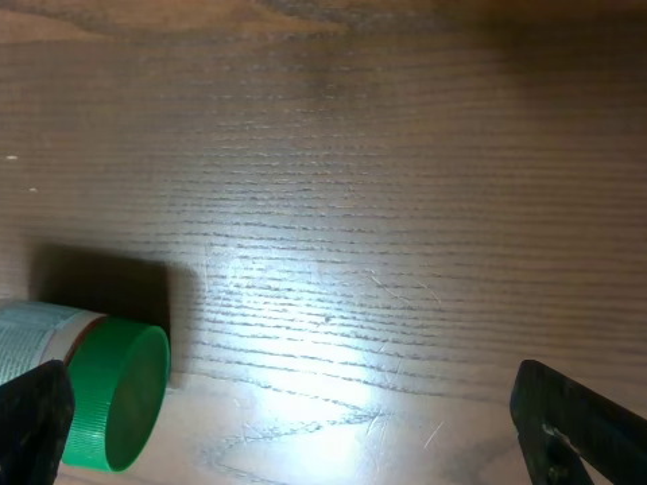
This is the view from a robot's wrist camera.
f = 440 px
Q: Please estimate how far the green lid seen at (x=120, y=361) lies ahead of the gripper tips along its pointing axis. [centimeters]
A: Close to 7.4 cm.
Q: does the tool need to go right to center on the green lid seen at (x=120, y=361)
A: No
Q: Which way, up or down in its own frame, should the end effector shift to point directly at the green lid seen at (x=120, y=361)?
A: The gripper should go down.
